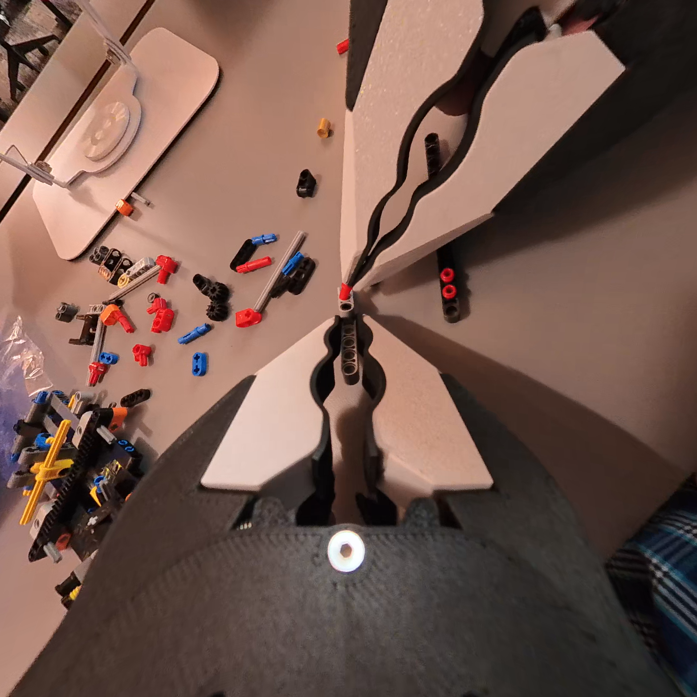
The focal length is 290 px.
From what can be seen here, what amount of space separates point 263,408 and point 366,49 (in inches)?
4.16

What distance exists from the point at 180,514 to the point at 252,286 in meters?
0.15

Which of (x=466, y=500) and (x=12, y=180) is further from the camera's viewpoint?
(x=12, y=180)

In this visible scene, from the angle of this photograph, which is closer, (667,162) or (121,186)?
(667,162)

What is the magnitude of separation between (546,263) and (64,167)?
44.2 cm

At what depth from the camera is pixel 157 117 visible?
0.868 ft

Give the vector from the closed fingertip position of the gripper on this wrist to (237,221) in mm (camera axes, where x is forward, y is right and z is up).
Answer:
(53, -77, 73)

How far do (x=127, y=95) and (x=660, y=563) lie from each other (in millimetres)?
478

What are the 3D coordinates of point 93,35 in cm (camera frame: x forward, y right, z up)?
(36.7, -32.0, 39.4)

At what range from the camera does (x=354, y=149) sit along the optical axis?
98mm

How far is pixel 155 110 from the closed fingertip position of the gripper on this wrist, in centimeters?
29.4

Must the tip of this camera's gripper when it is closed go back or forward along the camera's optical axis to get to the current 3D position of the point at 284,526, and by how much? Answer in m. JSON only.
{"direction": "back", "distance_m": 0.096}

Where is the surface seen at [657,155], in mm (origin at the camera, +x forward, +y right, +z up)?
(122, 130, 81)

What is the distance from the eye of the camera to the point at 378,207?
10.9 cm

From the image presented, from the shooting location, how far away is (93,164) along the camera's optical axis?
0.28 meters

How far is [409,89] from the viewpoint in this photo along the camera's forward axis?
0.09m

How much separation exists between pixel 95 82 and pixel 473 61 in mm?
459

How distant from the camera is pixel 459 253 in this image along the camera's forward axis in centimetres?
14.4

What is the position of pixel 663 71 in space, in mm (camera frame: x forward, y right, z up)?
(72, 77, 68)

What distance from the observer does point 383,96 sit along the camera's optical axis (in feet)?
0.29

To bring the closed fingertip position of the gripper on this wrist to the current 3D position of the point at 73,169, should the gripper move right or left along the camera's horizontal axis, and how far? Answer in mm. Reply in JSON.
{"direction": "left", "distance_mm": 275}

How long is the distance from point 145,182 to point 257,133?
119mm

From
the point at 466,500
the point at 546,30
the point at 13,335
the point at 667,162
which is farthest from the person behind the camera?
the point at 13,335

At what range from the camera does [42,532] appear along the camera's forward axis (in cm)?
18.1

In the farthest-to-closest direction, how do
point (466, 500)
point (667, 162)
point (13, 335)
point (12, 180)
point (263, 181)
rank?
1. point (12, 180)
2. point (13, 335)
3. point (263, 181)
4. point (667, 162)
5. point (466, 500)

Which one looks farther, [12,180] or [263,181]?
[12,180]

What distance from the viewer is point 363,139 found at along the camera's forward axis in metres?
0.10
